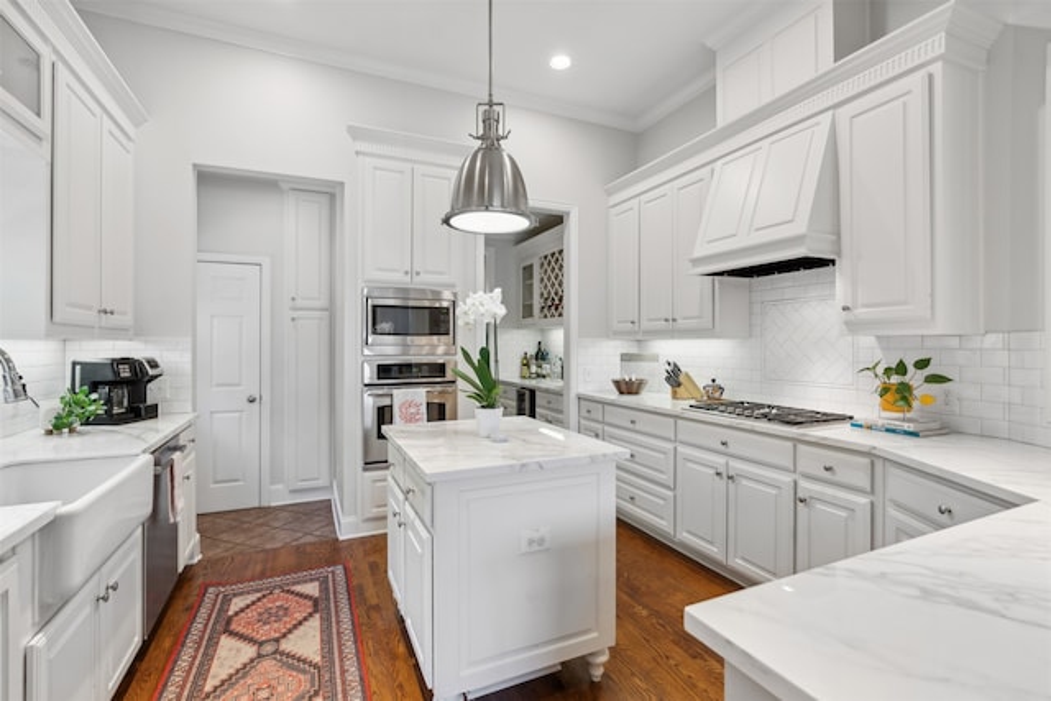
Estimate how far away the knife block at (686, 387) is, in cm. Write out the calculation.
Opposite edges: (671, 392), (704, 392)
Actual size ≈ 23.9 cm
Size in the image = 704 - 671 = 33 px
Focal length ≈ 510 px
Distance = focal length * actual size / size in the image = 510 * 23.9 / 33 = 369.4 cm
